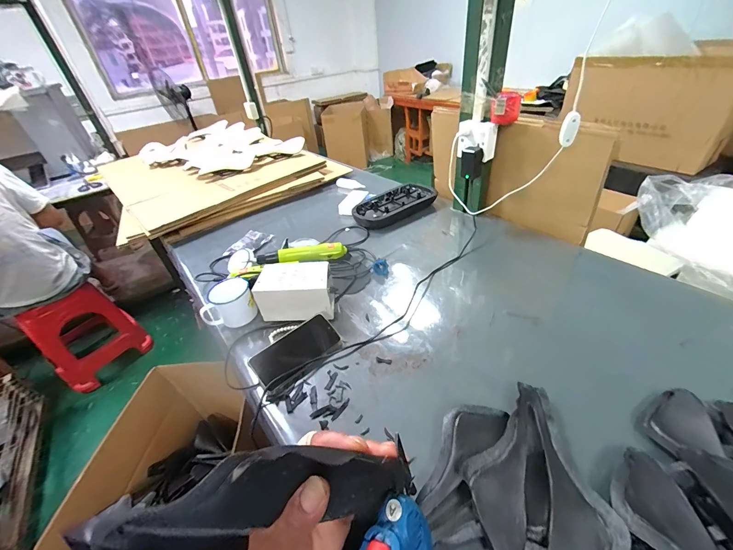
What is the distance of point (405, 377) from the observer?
0.548 metres

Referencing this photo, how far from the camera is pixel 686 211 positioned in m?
1.709

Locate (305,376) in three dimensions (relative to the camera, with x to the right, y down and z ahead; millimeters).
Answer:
(-113, 187, 575)

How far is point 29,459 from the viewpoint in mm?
1232

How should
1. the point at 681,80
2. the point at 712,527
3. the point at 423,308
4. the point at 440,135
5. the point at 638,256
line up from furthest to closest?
the point at 681,80 > the point at 638,256 > the point at 440,135 > the point at 423,308 > the point at 712,527

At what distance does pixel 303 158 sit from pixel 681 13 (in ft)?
7.529

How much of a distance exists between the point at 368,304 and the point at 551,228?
1.819 feet

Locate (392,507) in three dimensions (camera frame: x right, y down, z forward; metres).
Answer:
(0.015, 0.134, 0.179)

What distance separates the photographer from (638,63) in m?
1.708

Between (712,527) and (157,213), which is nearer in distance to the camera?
(712,527)

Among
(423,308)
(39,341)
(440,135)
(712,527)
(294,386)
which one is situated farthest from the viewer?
(39,341)

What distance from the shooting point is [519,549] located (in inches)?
13.49

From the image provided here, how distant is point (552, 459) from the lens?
0.404 metres

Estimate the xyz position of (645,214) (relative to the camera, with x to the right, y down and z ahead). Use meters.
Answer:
(1.551, -0.339, 1.729)

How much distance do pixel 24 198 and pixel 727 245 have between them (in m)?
3.266

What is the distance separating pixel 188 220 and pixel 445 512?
106.7cm

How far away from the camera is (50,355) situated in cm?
153.2

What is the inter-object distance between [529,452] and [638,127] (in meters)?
2.318

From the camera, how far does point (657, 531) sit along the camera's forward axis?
0.343m

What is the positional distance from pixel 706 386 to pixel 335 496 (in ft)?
2.112

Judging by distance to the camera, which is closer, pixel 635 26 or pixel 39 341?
pixel 39 341

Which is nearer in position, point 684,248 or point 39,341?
point 39,341

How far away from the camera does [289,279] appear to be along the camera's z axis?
65.0cm
